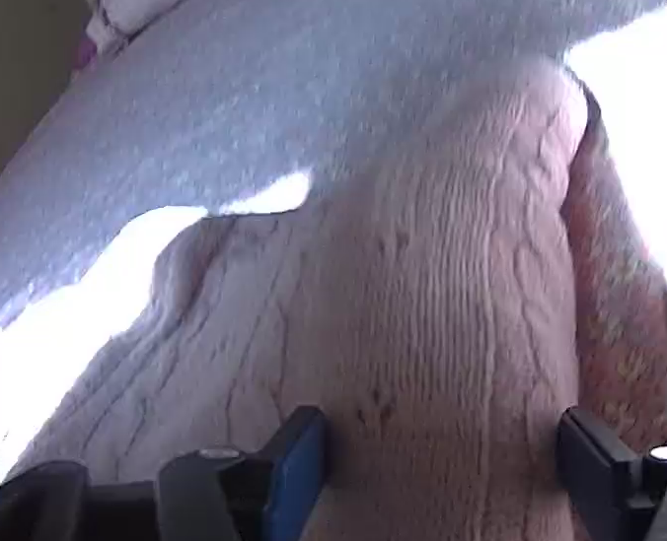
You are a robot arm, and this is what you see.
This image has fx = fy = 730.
(1) So how far away from us is the spot at pixel (15,446) in this picture?
Solution: 16.2 inches.
(2) Estimate depth: the spot at pixel (74,271).
Solution: 21.1 inches.
(3) Report the depth value at the spot at pixel (301,439).
Solution: 4.8 inches.
